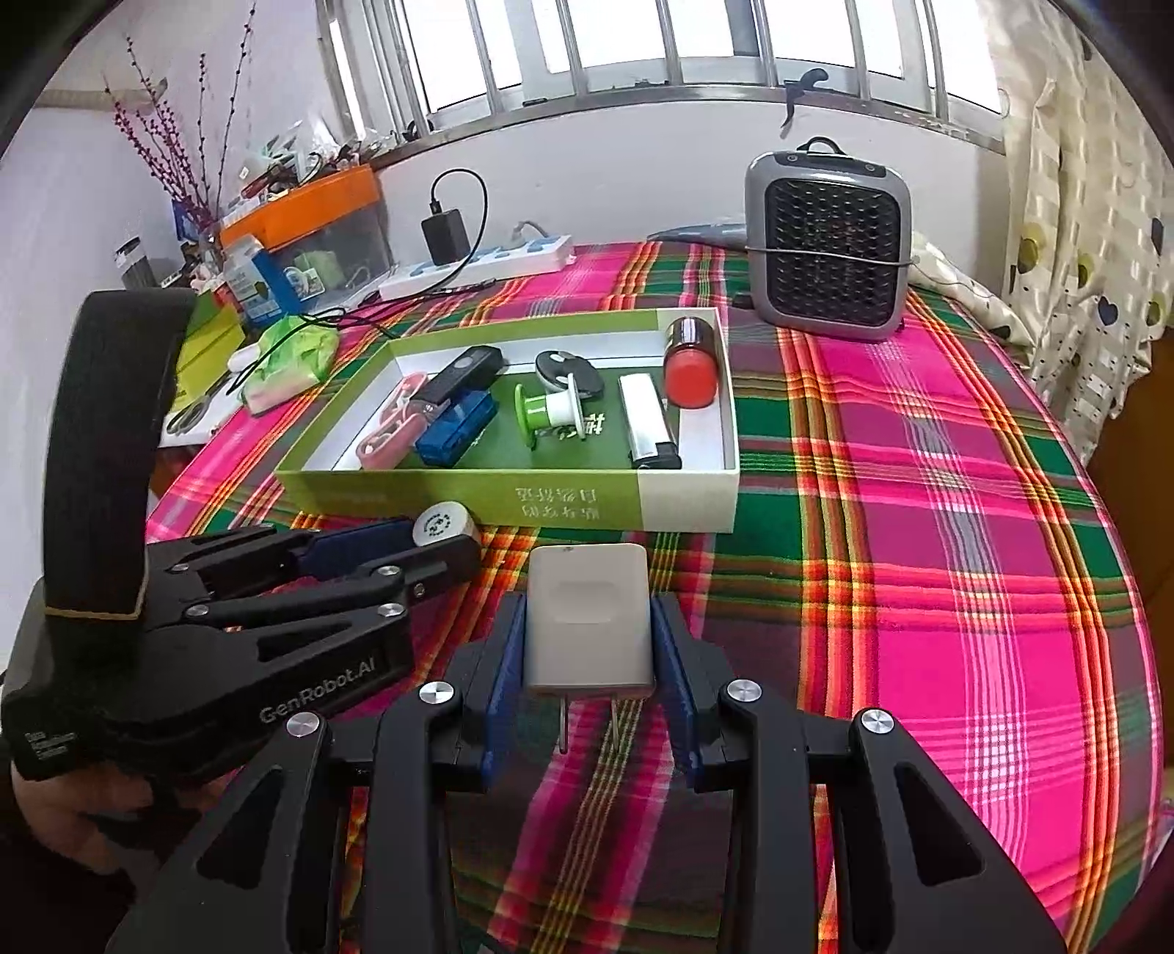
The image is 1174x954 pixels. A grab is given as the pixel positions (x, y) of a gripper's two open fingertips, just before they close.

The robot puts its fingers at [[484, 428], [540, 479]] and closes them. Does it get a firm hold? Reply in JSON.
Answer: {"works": false, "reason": "slips"}

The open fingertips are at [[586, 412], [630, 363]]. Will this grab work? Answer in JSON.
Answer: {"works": false, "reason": "finger_hits_object"}

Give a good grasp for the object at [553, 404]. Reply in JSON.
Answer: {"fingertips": [[515, 440], [599, 428]]}

